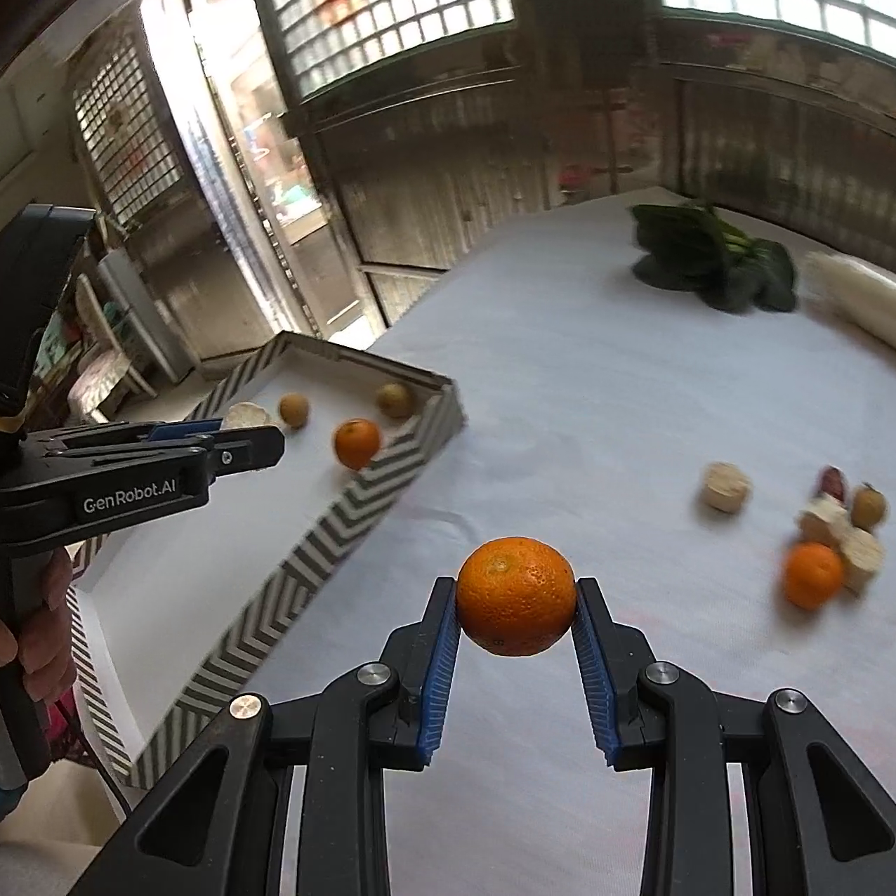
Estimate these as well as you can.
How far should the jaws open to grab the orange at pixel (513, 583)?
3.2 centimetres
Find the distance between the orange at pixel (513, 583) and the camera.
10.6 centimetres
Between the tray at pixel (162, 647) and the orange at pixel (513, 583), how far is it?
27.5 centimetres
